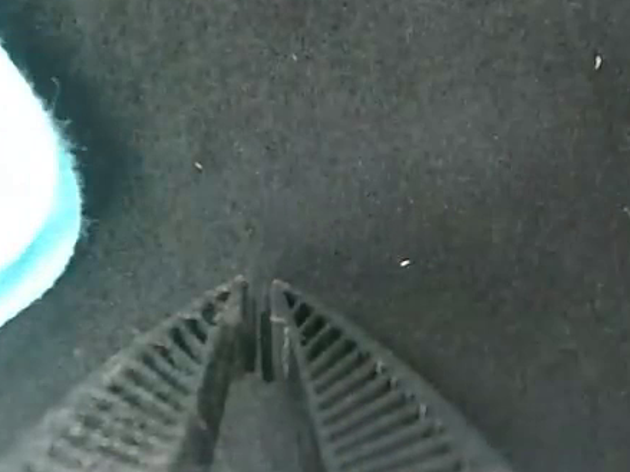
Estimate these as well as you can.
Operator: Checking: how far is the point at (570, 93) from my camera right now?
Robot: approximately 148 millimeters
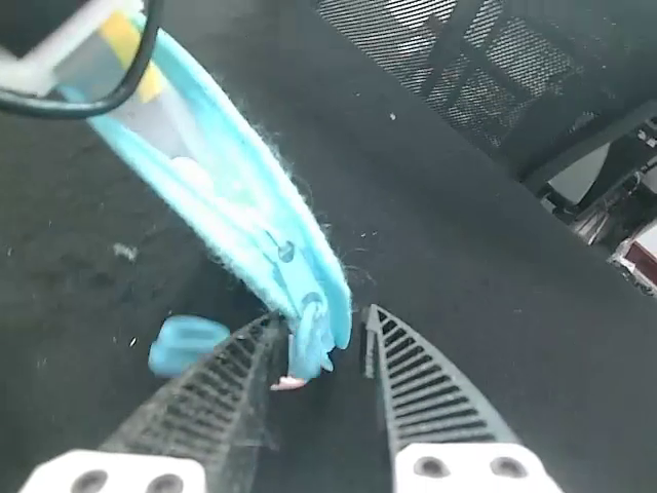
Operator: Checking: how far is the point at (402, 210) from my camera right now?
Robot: approximately 386 millimeters
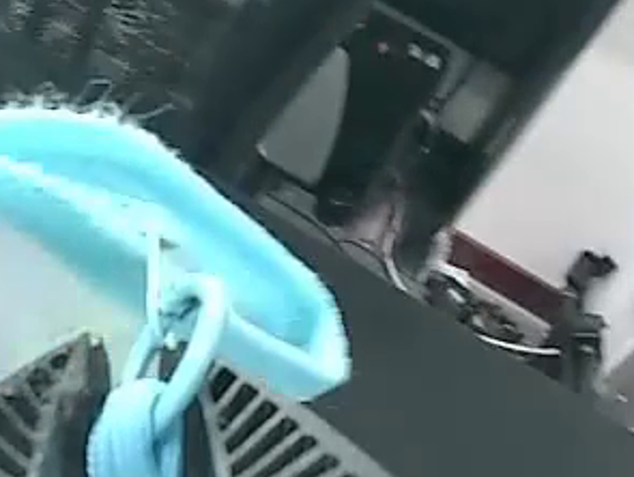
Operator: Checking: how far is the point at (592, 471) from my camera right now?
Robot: approximately 487 millimeters
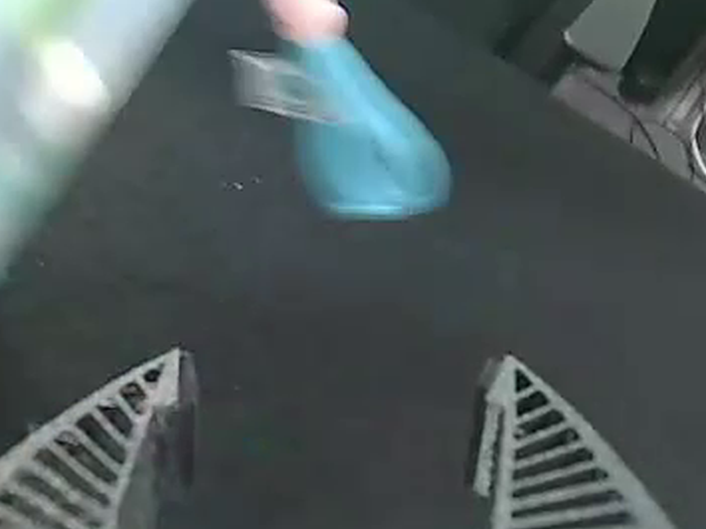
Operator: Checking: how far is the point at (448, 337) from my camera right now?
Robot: approximately 413 millimeters
